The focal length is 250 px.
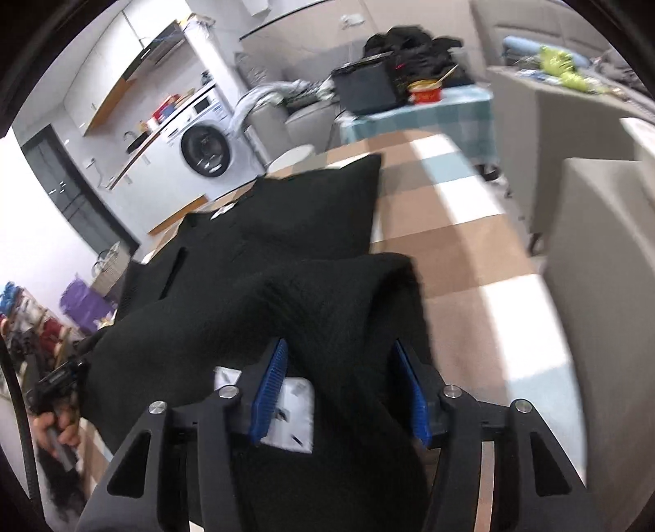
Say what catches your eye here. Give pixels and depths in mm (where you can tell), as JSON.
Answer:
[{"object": "checked table", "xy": [470, 245], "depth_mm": 176}, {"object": "white label", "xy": [292, 413], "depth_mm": 108}, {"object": "garment", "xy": [294, 213], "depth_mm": 253}, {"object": "sofa", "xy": [593, 266]}]

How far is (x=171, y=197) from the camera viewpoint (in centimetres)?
221.9

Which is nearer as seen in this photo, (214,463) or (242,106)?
(214,463)

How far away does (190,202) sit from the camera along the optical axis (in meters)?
2.26

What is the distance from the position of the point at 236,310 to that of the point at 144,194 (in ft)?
10.62

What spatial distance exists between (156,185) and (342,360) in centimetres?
305.7

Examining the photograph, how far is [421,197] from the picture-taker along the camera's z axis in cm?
23.4

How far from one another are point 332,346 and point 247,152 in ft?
6.89

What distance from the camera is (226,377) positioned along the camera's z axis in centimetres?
12.7

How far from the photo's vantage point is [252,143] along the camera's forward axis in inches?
68.28

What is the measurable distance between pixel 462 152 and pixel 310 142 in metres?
1.05

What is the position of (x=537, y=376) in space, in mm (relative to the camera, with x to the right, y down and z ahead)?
(115, 55, 102)

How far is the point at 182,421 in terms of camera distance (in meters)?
0.06

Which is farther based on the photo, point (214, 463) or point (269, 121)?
point (269, 121)

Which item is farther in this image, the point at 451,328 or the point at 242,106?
the point at 242,106

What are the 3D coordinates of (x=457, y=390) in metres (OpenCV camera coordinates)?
(0.042, 0.038, 0.074)

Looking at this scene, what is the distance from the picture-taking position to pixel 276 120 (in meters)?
1.38

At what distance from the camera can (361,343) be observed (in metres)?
0.12
